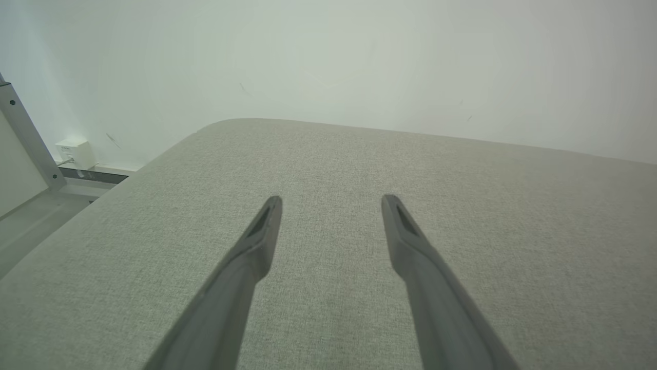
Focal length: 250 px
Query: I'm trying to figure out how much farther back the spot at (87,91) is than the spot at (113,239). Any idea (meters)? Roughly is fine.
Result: ~0.45 m
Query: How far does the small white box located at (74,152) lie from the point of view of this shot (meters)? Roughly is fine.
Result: ~0.75 m
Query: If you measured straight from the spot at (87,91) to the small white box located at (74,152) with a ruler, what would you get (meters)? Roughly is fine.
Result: ~0.21 m
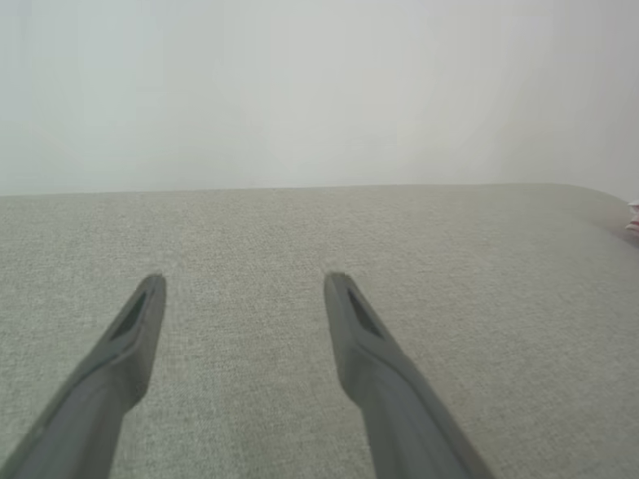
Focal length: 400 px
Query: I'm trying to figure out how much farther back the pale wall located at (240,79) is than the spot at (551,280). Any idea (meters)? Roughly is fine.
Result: ~0.19 m
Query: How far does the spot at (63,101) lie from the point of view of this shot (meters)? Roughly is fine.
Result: ~0.41 m
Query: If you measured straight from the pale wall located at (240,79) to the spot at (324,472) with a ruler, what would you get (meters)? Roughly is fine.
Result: ~0.46 m
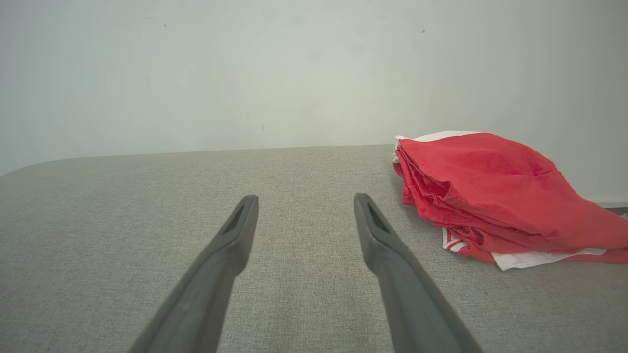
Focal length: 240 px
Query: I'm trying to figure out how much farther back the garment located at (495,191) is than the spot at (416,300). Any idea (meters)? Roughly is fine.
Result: ~0.17 m
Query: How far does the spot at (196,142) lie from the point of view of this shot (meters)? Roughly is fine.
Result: ~0.65 m
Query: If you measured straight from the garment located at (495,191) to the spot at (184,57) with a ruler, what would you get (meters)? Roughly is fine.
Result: ~0.65 m
